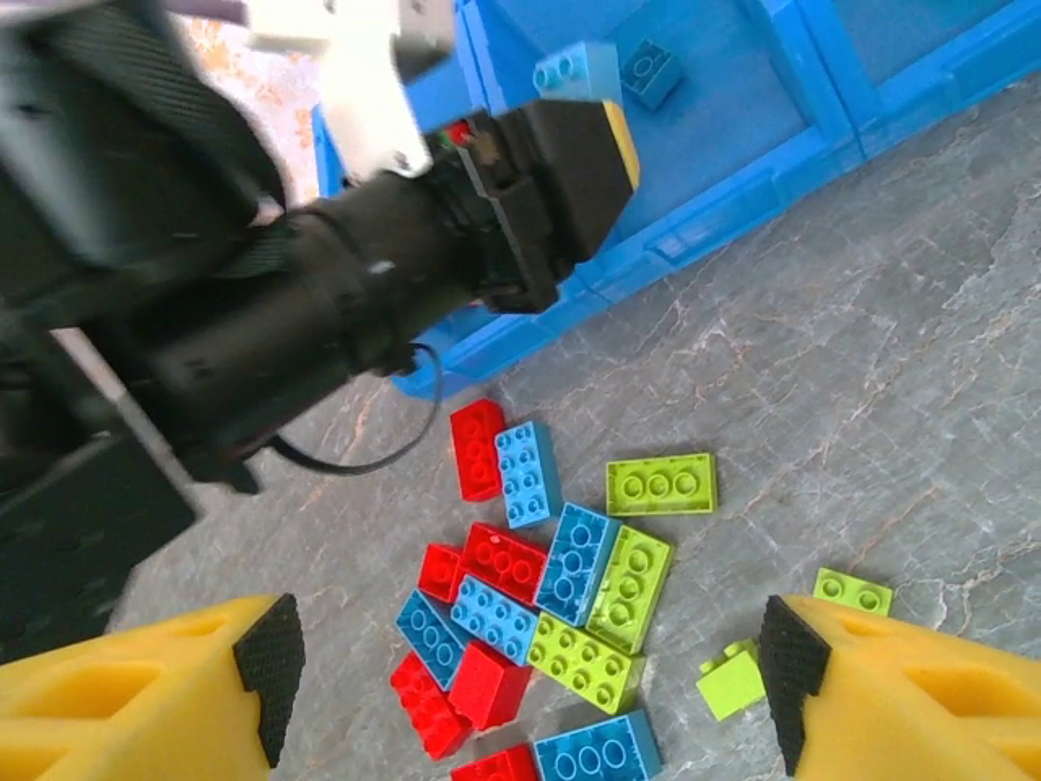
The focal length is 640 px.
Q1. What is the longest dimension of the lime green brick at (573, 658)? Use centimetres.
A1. 6.5 cm.

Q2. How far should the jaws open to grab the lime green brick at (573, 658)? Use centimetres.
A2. 3.2 cm.

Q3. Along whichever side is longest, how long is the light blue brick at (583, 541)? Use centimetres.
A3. 6.2 cm.

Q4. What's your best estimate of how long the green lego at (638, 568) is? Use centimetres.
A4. 6.3 cm.

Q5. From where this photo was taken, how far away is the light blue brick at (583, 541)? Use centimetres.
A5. 37.8 cm.

